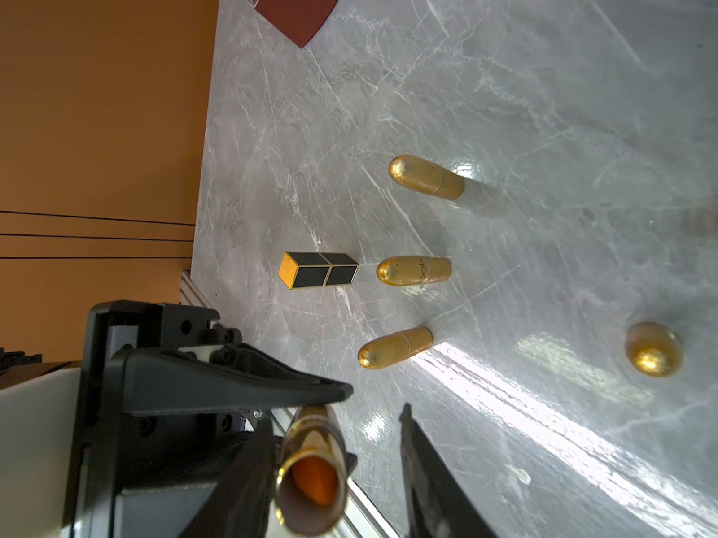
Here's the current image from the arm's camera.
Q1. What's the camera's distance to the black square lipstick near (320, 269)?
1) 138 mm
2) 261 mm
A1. 2

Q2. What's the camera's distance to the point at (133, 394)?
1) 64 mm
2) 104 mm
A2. 2

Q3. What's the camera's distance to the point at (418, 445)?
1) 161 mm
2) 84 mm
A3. 2

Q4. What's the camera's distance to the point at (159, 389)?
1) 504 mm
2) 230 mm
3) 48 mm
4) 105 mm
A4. 4

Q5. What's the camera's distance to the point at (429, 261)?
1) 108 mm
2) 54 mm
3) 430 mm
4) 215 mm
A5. 4

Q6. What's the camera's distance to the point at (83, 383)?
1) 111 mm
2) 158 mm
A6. 1

